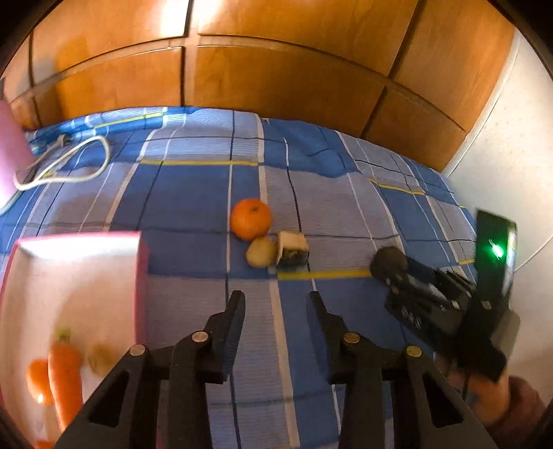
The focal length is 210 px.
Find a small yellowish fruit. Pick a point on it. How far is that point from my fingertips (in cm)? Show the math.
Where the fingertips would meet: at (273, 295), depth ≈ 13.1 cm
Small yellowish fruit: at (260, 252), depth ≈ 18.2 cm
Forward = object depth - fingertip depth = 18.2 - 13.1 = 5.1 cm
Right of the fingertips ≈ -1.1 cm
Down from the fingertips ≈ -2.5 cm
Straight-line distance = √(forward² + right² + down²) = √(5.1² + (-1.1)² + (-2.5)²) = 5.8 cm
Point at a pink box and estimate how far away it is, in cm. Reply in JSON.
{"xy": [141, 276], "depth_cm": 14.2}
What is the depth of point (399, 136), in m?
0.420
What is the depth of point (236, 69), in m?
0.273
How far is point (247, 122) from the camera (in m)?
0.302
